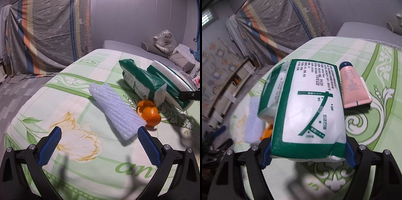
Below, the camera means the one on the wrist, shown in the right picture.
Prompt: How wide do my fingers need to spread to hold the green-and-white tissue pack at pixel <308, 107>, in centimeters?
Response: ~7.0 cm

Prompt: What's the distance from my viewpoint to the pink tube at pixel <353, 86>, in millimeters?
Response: ~163 mm

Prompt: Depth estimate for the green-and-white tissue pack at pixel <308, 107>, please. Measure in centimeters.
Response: ~9.4 cm

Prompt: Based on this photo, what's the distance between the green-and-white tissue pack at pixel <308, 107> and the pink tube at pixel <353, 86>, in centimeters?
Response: ~11.7 cm

